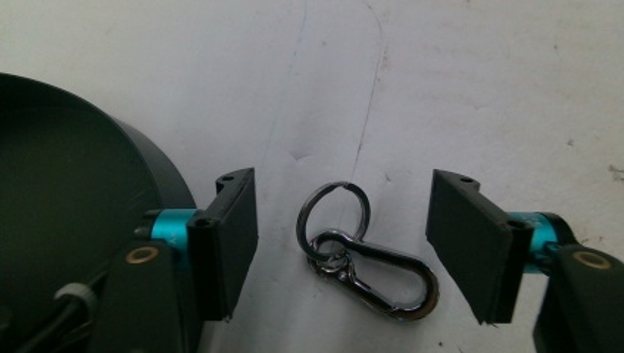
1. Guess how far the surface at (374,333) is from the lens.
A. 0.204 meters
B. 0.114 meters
B
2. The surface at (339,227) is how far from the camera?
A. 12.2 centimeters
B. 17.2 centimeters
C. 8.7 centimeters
A
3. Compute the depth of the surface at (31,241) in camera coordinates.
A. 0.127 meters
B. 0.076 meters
A
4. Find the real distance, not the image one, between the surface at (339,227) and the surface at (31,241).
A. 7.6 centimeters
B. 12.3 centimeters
B
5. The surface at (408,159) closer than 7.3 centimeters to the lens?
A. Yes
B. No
B
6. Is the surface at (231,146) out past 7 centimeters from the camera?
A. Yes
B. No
A
